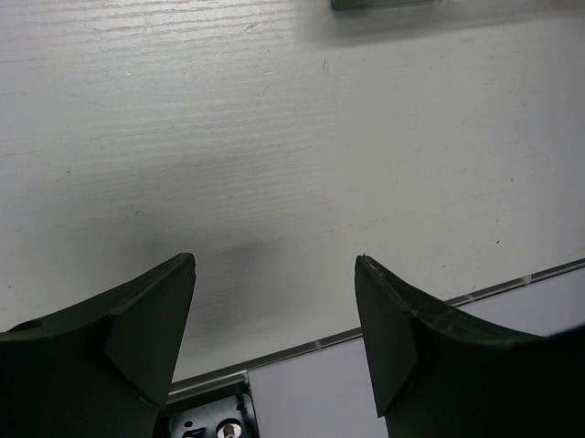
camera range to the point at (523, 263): 331 millimetres
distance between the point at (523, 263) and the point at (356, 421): 215 millimetres
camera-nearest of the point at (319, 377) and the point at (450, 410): the point at (450, 410)
